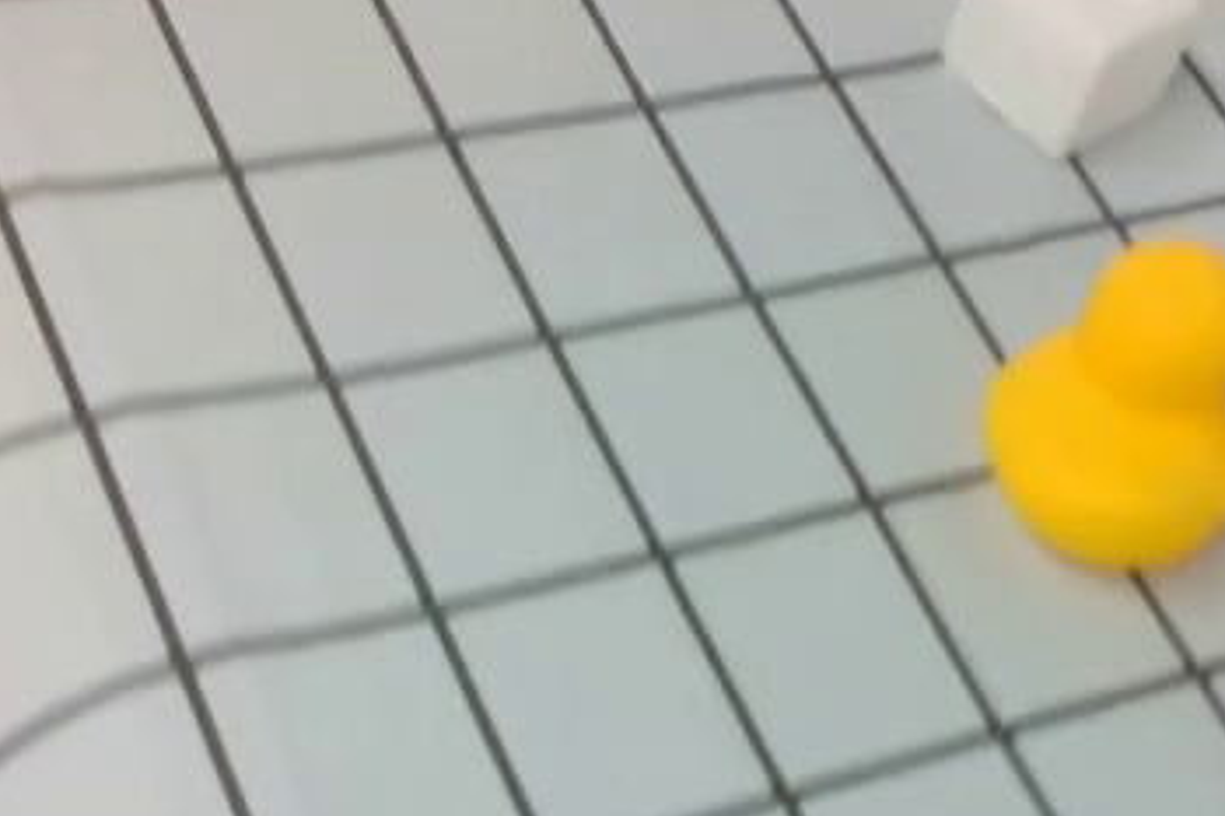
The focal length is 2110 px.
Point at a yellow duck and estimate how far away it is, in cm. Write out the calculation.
Location: (1114, 429)
Edge pixels: (1120, 253), (1120, 569)
Size in the image = 569 - 253 = 316 px
Physical size ~ 5.1 cm
Depth = focal length * physical size / size in the image = 2110 * 5.1 / 316 = 34.1 cm
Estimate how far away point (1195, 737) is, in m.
0.340
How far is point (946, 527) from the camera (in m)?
0.352
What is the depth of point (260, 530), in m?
0.319
